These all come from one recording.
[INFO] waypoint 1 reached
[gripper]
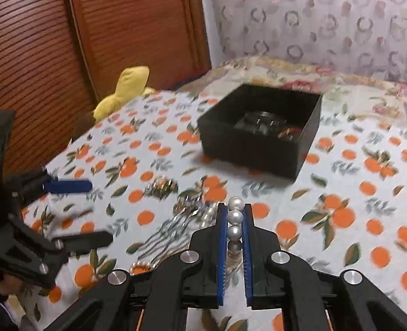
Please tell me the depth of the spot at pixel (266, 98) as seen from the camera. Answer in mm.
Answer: 340
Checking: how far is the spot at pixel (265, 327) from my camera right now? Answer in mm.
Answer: 143
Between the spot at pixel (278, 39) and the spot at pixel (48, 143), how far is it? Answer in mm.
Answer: 1980
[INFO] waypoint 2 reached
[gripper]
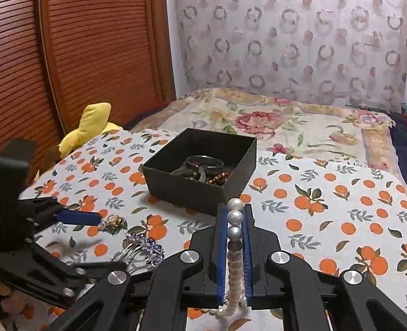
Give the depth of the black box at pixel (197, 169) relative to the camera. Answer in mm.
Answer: 357
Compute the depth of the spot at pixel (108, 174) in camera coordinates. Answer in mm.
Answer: 418
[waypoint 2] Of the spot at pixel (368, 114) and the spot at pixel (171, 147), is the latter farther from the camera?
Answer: No
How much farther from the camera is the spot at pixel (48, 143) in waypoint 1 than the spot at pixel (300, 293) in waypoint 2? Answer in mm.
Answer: 717
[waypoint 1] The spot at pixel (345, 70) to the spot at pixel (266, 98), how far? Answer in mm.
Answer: 1893
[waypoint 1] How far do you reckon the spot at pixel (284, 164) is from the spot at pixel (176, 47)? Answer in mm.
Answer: 1186
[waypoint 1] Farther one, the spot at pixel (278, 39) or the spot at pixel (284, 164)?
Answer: spot at pixel (278, 39)
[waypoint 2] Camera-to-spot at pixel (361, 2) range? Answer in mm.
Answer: 1217
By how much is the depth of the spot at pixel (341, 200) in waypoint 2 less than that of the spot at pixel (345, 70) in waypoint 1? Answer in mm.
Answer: 1364
